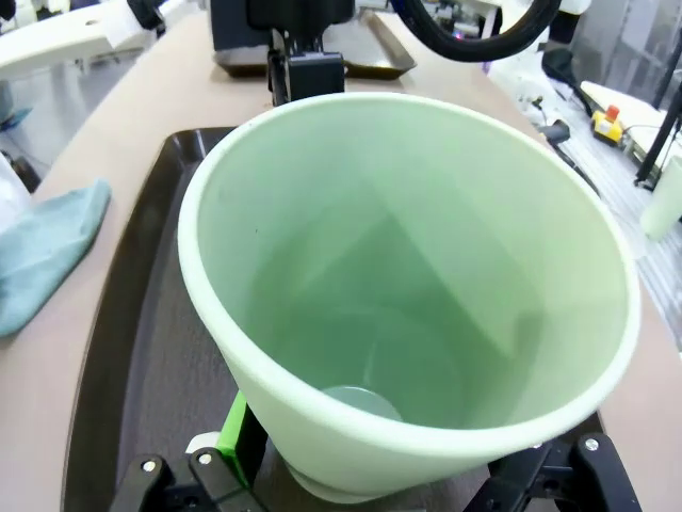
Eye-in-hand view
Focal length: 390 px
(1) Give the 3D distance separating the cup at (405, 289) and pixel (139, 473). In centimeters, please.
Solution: ~10.7cm.
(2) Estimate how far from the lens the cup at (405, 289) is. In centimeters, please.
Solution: ~14.1cm.
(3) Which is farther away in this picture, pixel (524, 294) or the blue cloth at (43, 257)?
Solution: The blue cloth at (43, 257).
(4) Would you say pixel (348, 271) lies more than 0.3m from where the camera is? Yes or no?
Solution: No.
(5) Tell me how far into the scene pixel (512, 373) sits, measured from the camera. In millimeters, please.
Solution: ~102mm.
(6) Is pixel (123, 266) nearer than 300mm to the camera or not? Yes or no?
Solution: Yes.
